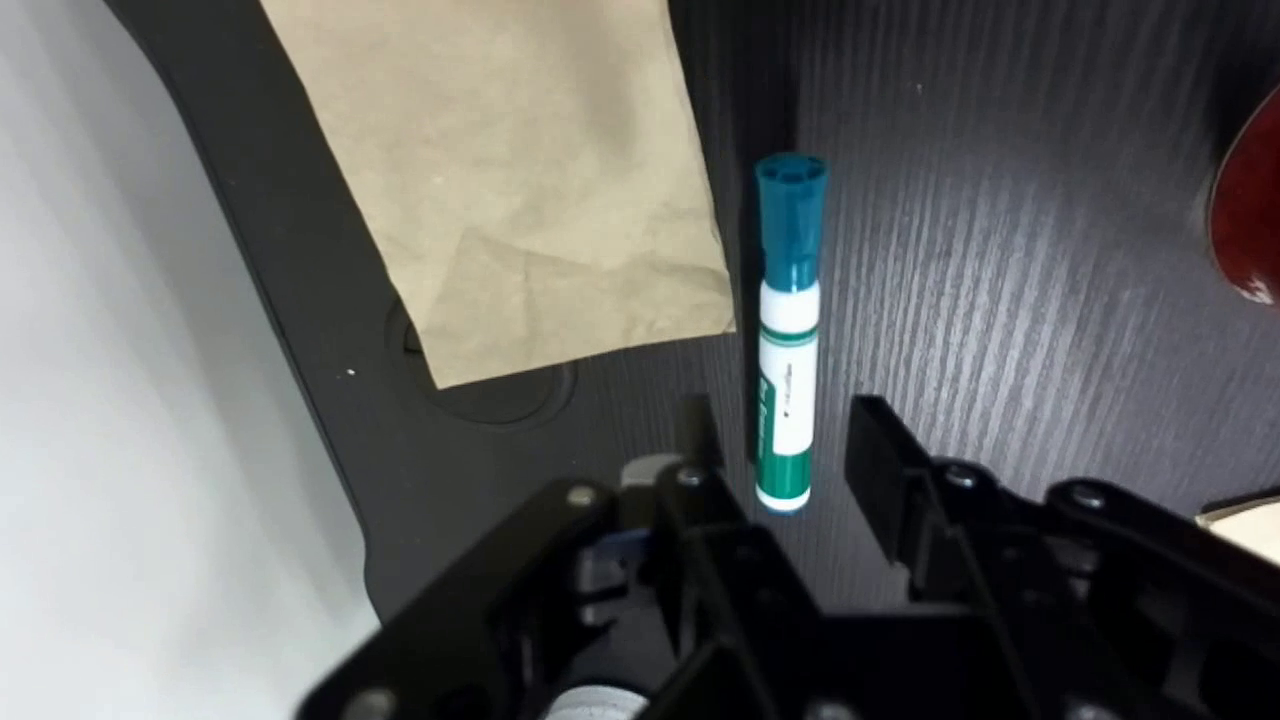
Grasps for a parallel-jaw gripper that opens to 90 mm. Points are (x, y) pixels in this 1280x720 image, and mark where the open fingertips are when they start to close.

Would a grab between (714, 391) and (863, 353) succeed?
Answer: Yes

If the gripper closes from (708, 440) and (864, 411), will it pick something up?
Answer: Yes

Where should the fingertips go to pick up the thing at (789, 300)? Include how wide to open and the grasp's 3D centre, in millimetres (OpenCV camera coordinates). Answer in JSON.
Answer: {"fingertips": [[727, 344], [850, 345]], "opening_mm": 40, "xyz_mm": [47, -6, 241]}

